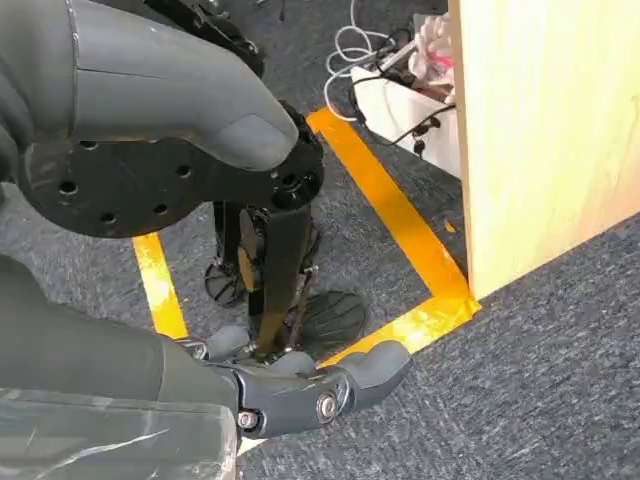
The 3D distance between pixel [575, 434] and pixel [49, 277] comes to 102.7 cm.
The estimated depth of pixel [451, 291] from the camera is 66.0 cm.
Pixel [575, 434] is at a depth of 52.2 cm.
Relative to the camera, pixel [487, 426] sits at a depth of 55.1 cm.
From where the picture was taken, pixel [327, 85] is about 101.6 cm away.
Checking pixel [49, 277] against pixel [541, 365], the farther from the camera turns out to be pixel [49, 277].
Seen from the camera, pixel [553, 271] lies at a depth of 63.1 cm.
